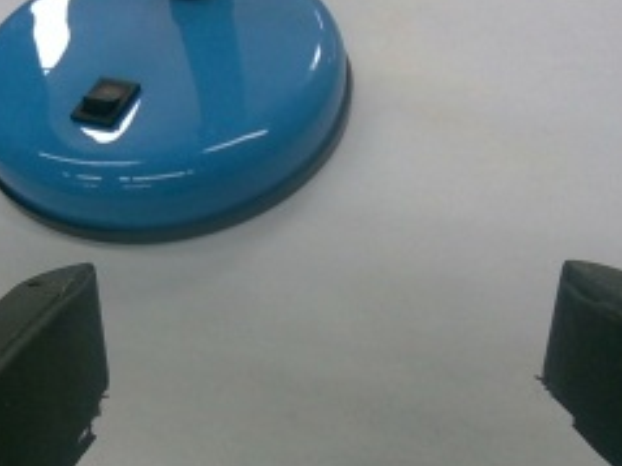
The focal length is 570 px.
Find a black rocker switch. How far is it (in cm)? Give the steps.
Position in the image: (105, 100)
Edge pixels: (89, 91), (124, 113)
Apparent span = sqrt((124 - 89)^2 + (113 - 91)^2) = 41 px
Real span ≈ 1.4 cm
Depth = focal length * real span / apparent span = 570 * 1.4 / 41 = 19.5 cm
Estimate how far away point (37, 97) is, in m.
0.191
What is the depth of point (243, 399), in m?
0.155
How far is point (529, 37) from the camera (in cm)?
23.3
